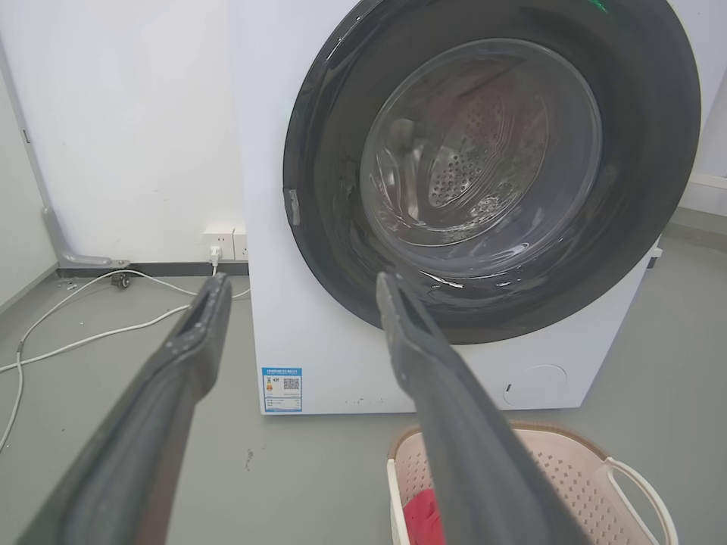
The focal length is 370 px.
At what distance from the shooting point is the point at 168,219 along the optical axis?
107.8 cm

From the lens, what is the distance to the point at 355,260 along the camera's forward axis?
0.515 m

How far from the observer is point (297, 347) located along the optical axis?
60.8cm

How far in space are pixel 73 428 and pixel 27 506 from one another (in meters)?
0.157

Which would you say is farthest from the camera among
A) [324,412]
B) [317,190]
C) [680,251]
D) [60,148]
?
[680,251]

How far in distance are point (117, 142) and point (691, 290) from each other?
68.39 inches

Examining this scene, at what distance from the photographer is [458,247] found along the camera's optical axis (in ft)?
1.918

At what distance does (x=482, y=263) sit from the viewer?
57.6cm

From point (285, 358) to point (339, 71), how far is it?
439 millimetres

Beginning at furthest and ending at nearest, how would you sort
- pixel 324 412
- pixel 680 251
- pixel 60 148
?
pixel 680 251 > pixel 60 148 > pixel 324 412

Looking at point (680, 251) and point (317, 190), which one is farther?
point (680, 251)

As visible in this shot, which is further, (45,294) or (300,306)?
(45,294)

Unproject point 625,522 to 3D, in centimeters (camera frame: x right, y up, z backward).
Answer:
(32.1, -30.8, -49.0)

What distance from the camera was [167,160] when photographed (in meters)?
0.989

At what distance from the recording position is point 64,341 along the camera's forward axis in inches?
33.80

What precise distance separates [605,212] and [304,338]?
0.455 metres

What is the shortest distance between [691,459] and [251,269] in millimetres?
827

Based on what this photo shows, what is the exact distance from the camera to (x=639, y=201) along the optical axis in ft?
1.645

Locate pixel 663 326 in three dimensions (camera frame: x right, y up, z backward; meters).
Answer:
(0.777, -0.141, -1.055)

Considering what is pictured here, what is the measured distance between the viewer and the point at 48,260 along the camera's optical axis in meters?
1.002

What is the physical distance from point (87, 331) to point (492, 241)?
0.991m

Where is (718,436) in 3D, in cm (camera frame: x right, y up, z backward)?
(66.2, -30.7, -75.3)
